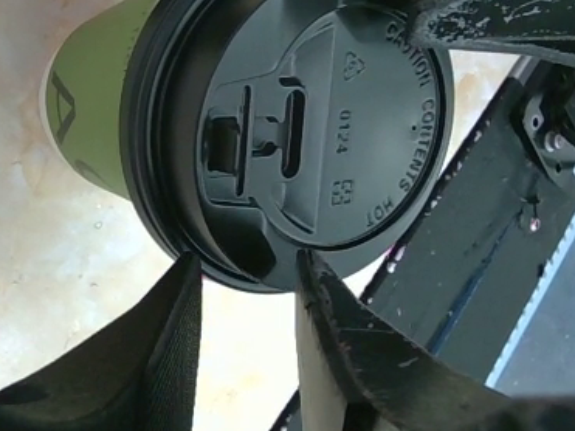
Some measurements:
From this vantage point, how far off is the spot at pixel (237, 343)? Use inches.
The depth is 11.9 in.
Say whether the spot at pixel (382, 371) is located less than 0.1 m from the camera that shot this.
Yes.
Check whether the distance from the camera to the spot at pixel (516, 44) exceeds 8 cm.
Yes.
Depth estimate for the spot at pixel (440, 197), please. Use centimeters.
I'd estimate 38.1 cm.
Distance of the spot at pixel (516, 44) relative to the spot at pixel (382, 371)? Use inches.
roughly 3.8 in
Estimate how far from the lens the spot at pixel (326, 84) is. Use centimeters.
I'd say 15.1 cm.
